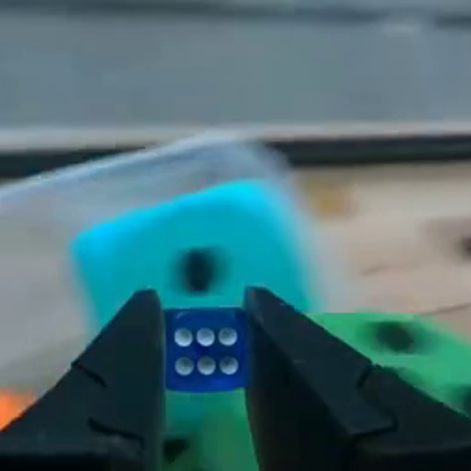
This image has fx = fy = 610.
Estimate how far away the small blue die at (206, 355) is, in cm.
9.6
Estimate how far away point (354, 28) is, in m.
2.085
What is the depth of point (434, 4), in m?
2.306
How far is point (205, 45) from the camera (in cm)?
184.0
